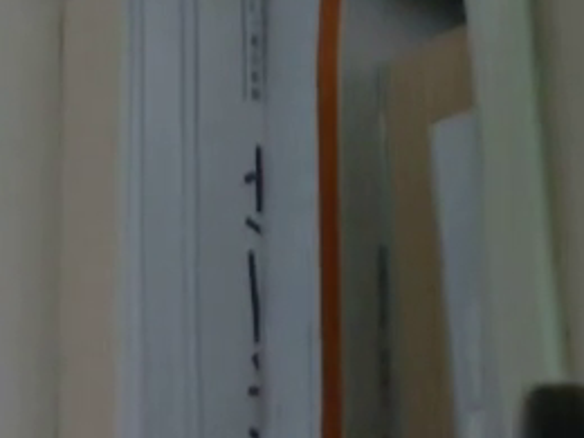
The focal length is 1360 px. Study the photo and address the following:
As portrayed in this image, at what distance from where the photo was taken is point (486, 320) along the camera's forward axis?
244 millimetres

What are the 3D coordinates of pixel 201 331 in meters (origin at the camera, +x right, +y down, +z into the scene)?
(-0.017, 0.021, 0.259)

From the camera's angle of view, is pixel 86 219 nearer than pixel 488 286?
No

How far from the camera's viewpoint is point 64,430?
0.936 feet

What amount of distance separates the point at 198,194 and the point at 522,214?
0.068 meters

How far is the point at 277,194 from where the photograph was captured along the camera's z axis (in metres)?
0.274

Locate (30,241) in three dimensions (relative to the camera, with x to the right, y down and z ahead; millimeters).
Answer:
(-55, 5, 292)

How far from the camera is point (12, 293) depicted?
0.286 m

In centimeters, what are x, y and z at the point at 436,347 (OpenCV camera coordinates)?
(2.8, 2.5, 26.6)

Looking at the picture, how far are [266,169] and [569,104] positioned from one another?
0.071 meters

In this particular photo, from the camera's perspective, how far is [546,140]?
232 mm

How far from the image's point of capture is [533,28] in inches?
9.40

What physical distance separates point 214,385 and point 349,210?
0.045m

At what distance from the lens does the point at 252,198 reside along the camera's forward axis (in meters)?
0.274

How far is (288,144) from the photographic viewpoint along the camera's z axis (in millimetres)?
276

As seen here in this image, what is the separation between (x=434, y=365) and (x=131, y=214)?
0.215 feet

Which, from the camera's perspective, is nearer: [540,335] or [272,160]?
[540,335]

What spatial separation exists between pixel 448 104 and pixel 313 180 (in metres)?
0.032

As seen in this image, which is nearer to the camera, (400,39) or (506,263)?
(506,263)

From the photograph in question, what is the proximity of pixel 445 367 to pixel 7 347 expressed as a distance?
0.089 metres

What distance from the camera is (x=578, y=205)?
224 mm
